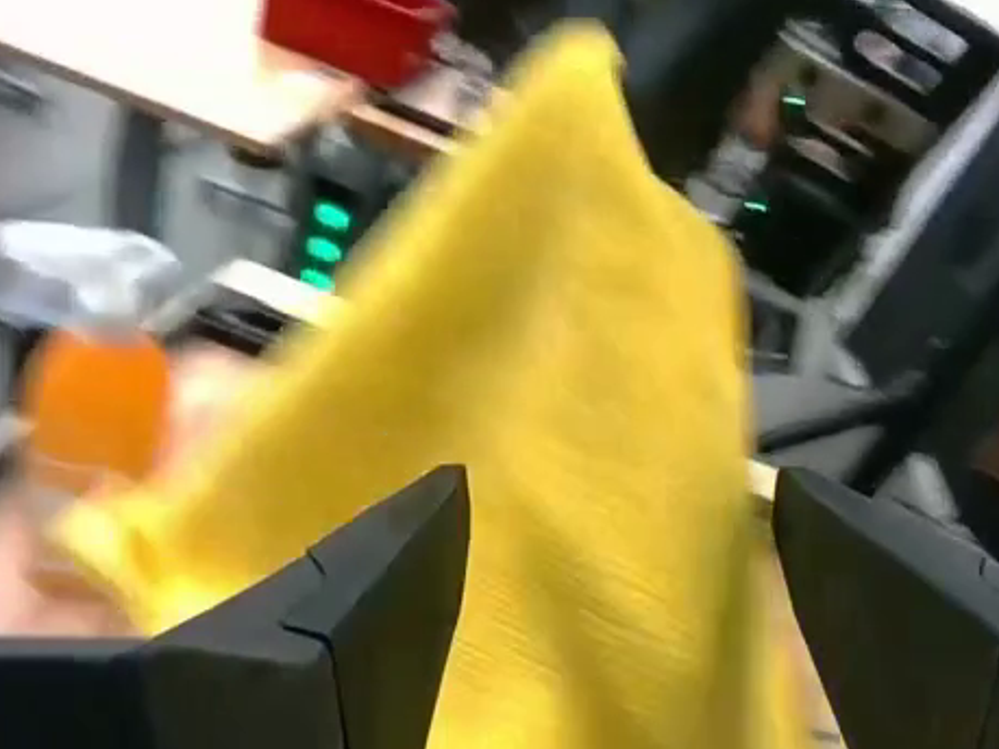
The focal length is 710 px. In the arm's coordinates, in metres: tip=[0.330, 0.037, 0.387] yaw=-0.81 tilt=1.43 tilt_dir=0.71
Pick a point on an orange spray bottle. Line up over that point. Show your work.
Orange spray bottle: at (94, 397)
Where the gripper would land: below the picture
Offset right in the picture ≈ -0.226 m
Offset up in the picture ≈ 0.265 m
Picture right, in the arm's axes = (cos(yaw), sin(yaw)) = (cos(-0.81), sin(-0.81)) = (0.689, -0.724)
Picture up, in the arm's axes = (-sin(yaw), cos(yaw)) = (0.724, 0.689)
Move = offset right · picture right + offset up · picture up = -0.226 · (0.689, -0.724) + 0.265 · (0.724, 0.689) = (0.036, 0.346) m
Target = tip + move = (0.330, 0.037) + (0.036, 0.346) = (0.366, 0.383) m
Distance to move = √(0.036² + 0.346²) = 0.348 m
Lined up before the move (within 0.02 m)? 0.348 ≥ 0.02, so no
